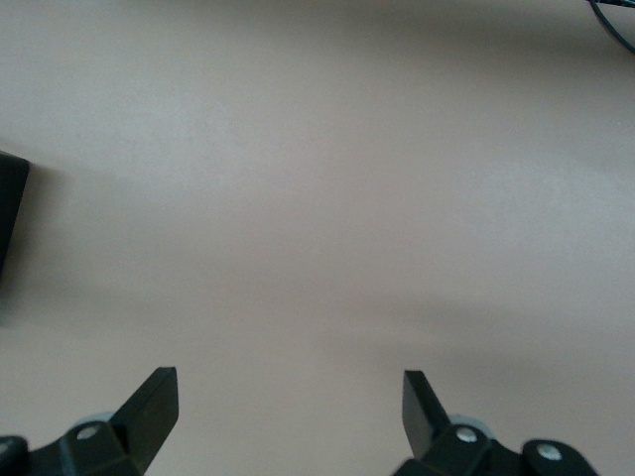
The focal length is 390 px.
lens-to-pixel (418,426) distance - 5.0 in.
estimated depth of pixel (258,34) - 21.1 in.
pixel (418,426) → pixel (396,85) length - 19.9 in.
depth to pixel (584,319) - 22.0 in.
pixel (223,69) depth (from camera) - 21.3 in.
